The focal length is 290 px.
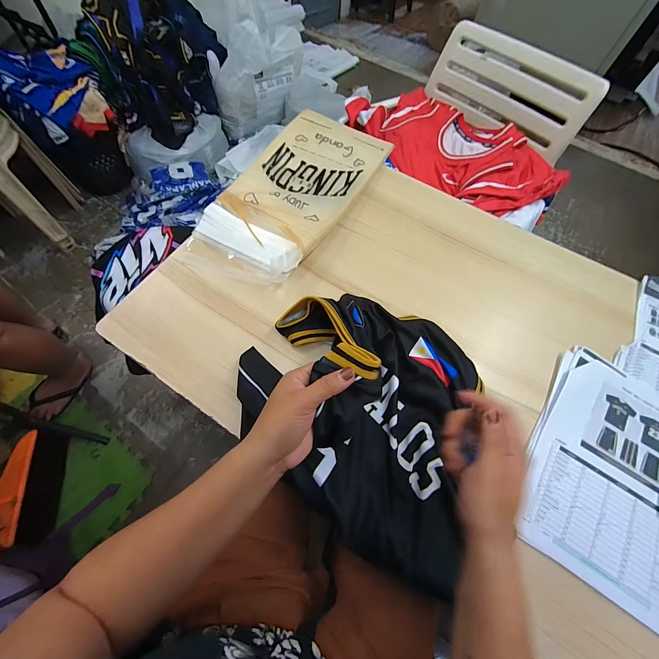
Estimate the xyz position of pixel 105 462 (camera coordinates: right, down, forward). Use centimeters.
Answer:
(-71.6, 42.4, 94.2)

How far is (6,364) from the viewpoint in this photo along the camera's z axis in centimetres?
77.2

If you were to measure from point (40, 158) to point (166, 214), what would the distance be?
46.2cm

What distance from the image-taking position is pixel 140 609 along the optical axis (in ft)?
0.839

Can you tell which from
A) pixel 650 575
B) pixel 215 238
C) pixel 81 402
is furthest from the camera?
pixel 81 402

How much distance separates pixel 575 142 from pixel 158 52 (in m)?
2.569

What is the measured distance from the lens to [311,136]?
64.2 centimetres

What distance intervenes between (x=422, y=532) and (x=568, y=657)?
0.184 metres

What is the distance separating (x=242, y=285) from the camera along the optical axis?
0.506 metres

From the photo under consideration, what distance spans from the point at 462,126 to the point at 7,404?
1.719 metres

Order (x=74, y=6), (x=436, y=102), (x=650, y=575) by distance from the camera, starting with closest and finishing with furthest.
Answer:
(x=650, y=575) → (x=436, y=102) → (x=74, y=6)

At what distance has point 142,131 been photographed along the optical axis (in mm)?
1370

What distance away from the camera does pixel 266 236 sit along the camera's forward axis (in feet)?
1.742

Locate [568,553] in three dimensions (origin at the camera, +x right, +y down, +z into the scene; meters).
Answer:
(0.287, 0.269, 0.353)

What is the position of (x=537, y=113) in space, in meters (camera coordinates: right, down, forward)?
(0.541, -0.562, 0.768)

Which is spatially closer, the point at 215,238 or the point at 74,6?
the point at 215,238

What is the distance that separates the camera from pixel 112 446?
965mm

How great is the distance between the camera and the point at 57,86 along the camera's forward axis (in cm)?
110.2

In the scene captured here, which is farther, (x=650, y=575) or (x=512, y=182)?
(x=512, y=182)

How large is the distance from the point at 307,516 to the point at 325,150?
2.346ft

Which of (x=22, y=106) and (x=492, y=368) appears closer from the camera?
(x=492, y=368)

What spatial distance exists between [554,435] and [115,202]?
1887mm

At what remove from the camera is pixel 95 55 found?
1.156 m
